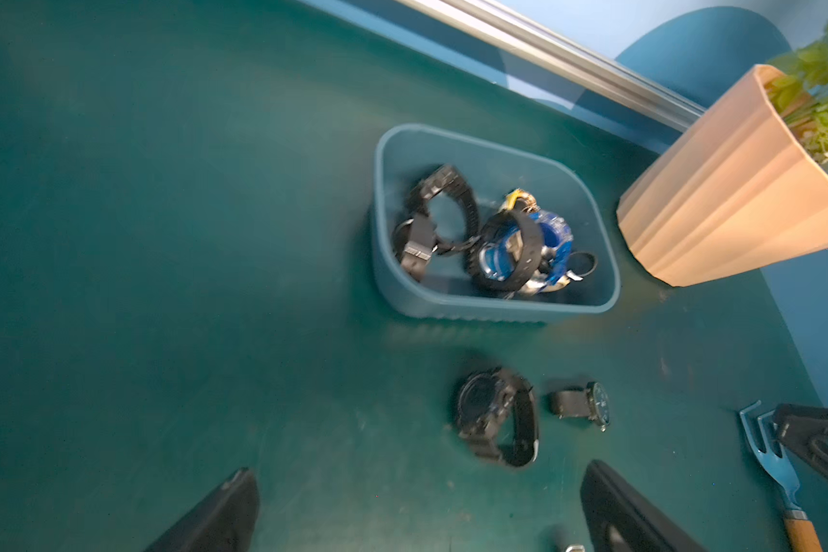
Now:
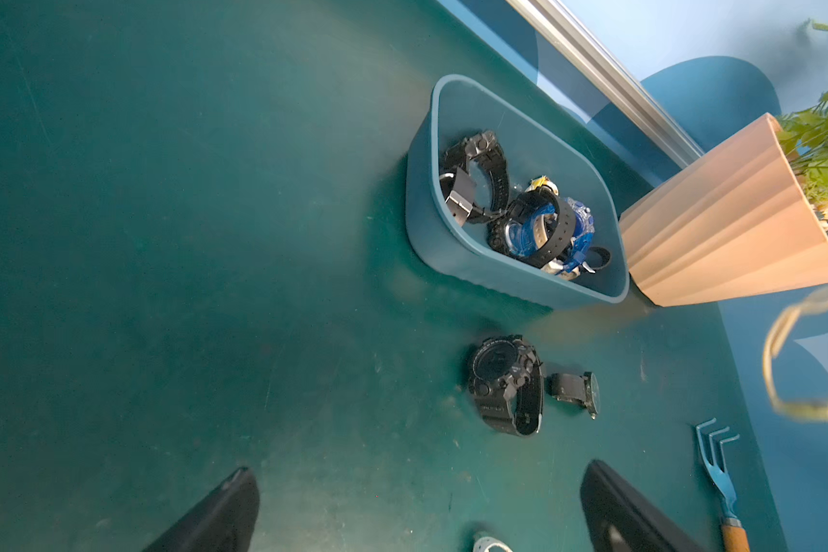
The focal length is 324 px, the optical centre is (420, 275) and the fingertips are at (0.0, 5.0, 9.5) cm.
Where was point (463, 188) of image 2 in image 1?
[422, 234]
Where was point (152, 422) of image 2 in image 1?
[158, 518]
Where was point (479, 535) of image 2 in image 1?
out of view
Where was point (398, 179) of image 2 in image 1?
[365, 234]
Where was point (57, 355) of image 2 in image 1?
[75, 476]
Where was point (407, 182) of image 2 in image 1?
[372, 237]
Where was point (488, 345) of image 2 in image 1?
[470, 381]
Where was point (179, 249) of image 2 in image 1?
[166, 356]
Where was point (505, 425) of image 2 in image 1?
[495, 461]
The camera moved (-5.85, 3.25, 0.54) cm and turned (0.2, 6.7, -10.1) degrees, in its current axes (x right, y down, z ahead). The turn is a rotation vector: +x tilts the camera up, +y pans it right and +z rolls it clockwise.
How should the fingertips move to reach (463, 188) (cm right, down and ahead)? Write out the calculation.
In image 1: (422, 234)
Lens distortion: small
With the camera's turn undone = (422, 234) rotated by (-0.2, -6.7, 10.1) degrees = (391, 233)
Parallax in x = 391 - 463 = -72 px
Pixels from centre = 391 - 420 = -29 px
Depth = (focal length * move right - pixels from centre * move ahead) / parallax = (324 * (-5.85) - (-29) * 0.54) / (-72) = (-1895.4 - (-15.66)) / (-72) = -1879.74 / (-72) = 26.1 cm
Right of the camera ≈ 3.5 cm
Down from the camera ≈ -6.5 cm
Offset = (right, down, depth) - fingertips = (3.5, -6.5, 26.1) - (0.0, 5.0, 9.5) = (3.5, -11.5, 16.6) cm
Would closing now pinch that exact spot? no
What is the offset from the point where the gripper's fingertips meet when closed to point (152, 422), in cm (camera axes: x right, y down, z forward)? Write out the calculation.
In image 1: (158, 518)
Lens distortion: small
With the camera's turn undone = (158, 518) rotated by (-0.2, -6.7, 10.1) degrees = (42, 490)
Parallax in x = 42 - 152 = -110 px
Pixels from centre = 42 - 420 = -378 px
Depth = (focal length * move right - pixels from centre * move ahead) / parallax = (324 * (-5.85) - (-378) * 0.54) / (-110) = (-1895.4 - (-204.12)) / (-110) = -1691.28 / (-110) = 15.4 cm
Right of the camera ≈ -12.8 cm
Down from the camera ≈ 6.6 cm
Offset = (right, down, depth) - fingertips = (-12.8, 6.6, 15.4) - (0.0, 5.0, 9.5) = (-12.8, 1.6, 5.9) cm
Would closing now pinch that exact spot? no
